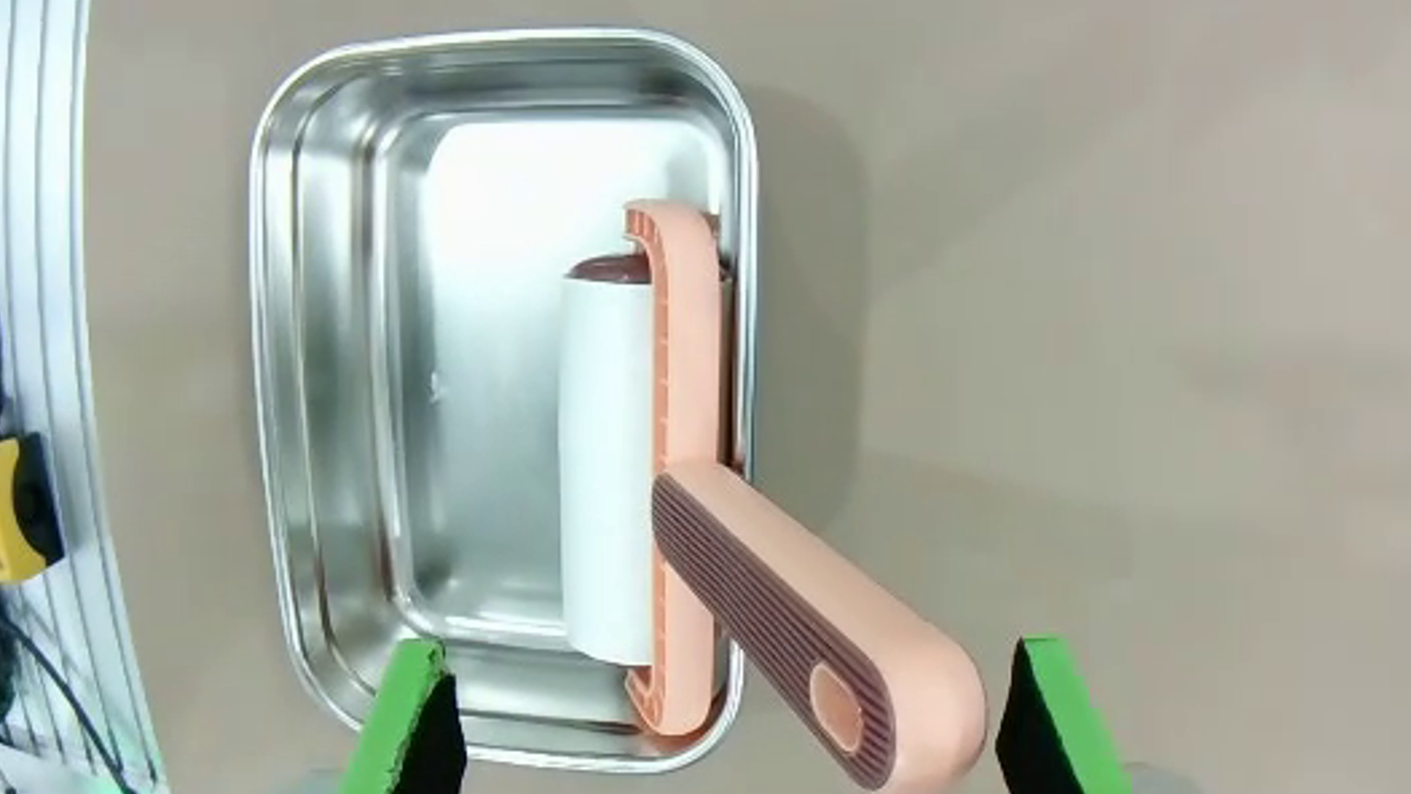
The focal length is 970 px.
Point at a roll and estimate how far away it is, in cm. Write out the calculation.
Pixel: (604, 422)
Endpoints: (606, 258), (606, 661)
Apparent size = 661 - 258 = 403 px
Actual size ≈ 10.4 cm
Depth = focal length × actual size / apparent size = 970 × 10.4 / 403 = 25.0 cm
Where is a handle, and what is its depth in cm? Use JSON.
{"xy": [886, 690], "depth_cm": 13.0}
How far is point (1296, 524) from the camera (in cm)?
27.1
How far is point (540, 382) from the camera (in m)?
0.281
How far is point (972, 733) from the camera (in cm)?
12.9
